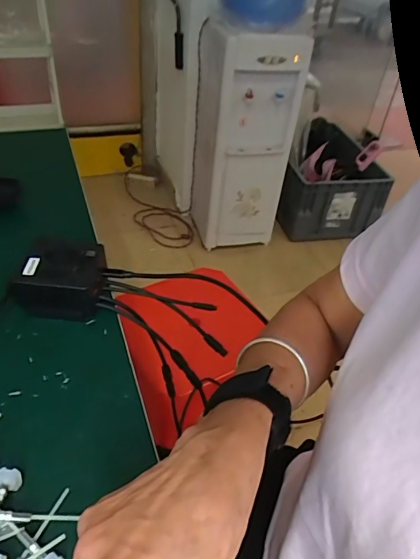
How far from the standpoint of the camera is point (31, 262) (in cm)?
44.9

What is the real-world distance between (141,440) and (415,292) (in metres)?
0.25

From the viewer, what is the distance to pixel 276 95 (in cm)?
153.4

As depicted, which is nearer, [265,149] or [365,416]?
[365,416]

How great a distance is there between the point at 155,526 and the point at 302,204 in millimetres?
1824

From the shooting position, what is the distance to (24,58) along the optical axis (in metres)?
1.69

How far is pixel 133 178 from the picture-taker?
92.50 inches

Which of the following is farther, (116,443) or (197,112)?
(197,112)

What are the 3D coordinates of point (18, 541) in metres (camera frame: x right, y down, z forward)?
(-0.131, 0.179, 0.299)

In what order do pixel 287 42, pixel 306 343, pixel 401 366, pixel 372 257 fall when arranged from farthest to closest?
pixel 287 42, pixel 306 343, pixel 372 257, pixel 401 366

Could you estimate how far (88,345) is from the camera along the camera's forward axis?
1.449 ft

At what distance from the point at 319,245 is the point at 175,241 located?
67.6 cm

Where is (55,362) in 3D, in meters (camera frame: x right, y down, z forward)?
(-0.148, 0.080, 0.420)

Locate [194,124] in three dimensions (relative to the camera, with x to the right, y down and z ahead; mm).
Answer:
(-64, -656, 1850)

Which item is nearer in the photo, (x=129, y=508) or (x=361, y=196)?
(x=129, y=508)

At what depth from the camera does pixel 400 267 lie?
286 mm

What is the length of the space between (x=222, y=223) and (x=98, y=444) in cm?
149.4

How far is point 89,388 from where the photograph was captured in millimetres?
405

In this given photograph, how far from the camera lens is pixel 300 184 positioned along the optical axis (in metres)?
1.96

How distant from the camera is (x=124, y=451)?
0.36 meters

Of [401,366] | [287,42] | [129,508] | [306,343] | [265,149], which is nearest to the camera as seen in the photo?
[129,508]

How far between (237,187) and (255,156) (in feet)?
0.45

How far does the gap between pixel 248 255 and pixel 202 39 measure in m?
0.88
